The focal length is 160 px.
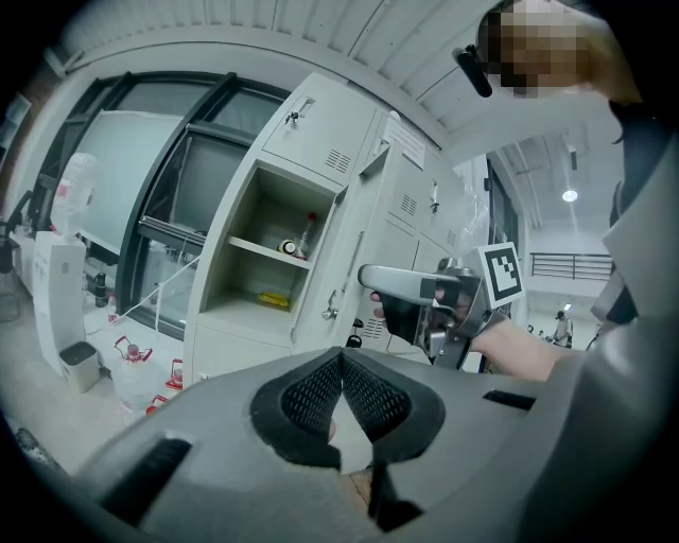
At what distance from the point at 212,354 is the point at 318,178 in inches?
21.94

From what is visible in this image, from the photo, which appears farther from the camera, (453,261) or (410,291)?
(453,261)

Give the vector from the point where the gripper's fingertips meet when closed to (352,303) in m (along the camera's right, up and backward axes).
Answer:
(0.007, 0.009, -0.084)

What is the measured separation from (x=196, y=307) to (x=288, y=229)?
519 millimetres

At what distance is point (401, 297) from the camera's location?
0.151 m

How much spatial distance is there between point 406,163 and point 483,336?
63.1 cm

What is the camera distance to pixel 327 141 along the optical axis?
41.3cm

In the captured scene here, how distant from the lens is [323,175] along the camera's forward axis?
416 millimetres

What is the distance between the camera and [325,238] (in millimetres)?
426

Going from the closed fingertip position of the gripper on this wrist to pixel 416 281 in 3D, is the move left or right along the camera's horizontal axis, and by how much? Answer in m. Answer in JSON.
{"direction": "right", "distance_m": 0.065}

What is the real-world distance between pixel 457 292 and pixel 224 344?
48.9cm

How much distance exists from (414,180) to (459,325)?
0.604 meters

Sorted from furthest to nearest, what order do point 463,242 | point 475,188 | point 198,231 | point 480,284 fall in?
point 475,188
point 198,231
point 463,242
point 480,284

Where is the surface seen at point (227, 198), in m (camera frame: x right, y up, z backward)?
(-0.277, 0.171, -0.328)

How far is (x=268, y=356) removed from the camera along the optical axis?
37.9cm

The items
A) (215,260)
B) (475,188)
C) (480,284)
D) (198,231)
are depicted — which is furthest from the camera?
(475,188)

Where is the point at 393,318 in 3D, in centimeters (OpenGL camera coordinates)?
(6.9, -6.6, -19.8)

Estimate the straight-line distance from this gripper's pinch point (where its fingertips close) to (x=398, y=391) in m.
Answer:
0.057

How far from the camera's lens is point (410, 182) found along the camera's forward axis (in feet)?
1.765

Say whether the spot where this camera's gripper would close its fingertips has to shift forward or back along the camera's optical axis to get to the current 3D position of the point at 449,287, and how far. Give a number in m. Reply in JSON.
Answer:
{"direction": "forward", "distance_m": 0.028}

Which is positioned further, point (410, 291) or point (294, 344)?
point (294, 344)

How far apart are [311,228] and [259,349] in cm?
54.0

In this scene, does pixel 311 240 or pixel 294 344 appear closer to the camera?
pixel 294 344

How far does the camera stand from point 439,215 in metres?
0.608

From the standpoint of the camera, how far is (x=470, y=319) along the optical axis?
4.69 inches

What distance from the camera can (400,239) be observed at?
1.725 ft

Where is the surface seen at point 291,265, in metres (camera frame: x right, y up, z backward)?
(-0.247, 0.013, -0.786)
